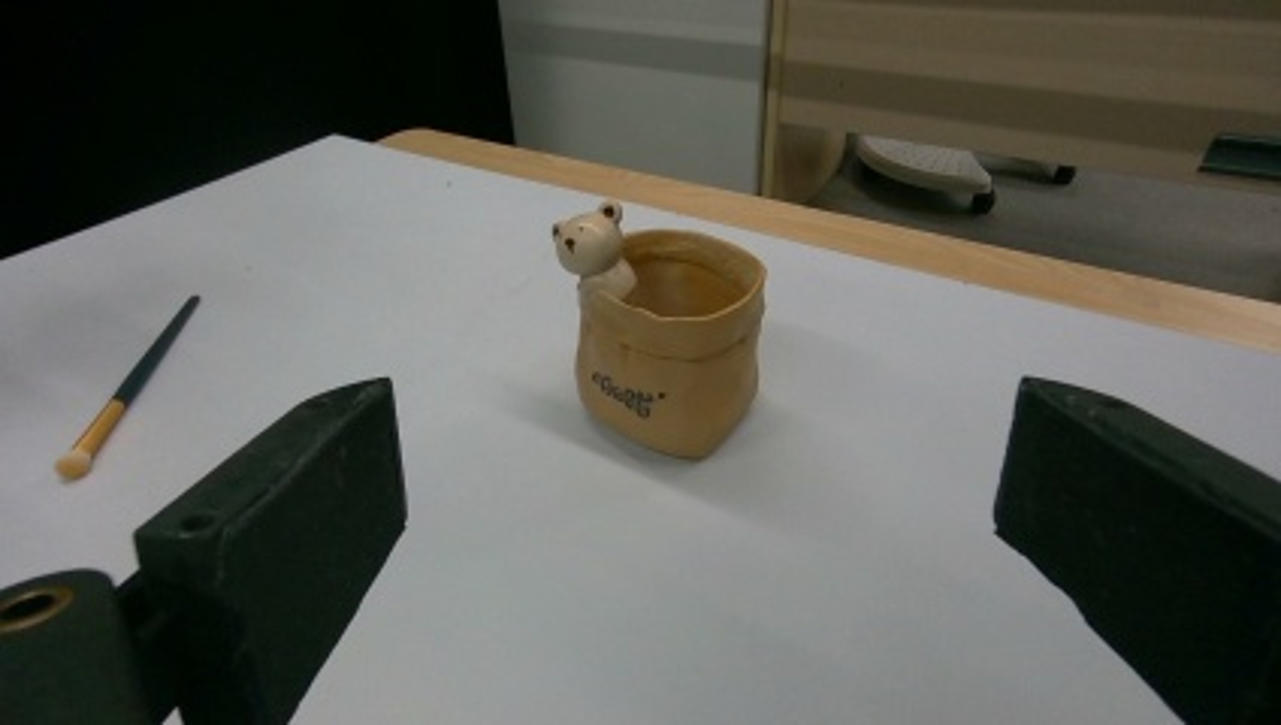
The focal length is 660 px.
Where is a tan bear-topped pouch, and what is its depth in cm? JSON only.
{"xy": [666, 370], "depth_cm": 26.2}
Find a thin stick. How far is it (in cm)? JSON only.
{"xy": [74, 463], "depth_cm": 29.8}
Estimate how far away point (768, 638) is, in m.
0.225
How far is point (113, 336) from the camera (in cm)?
39.3
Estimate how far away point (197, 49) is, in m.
1.056
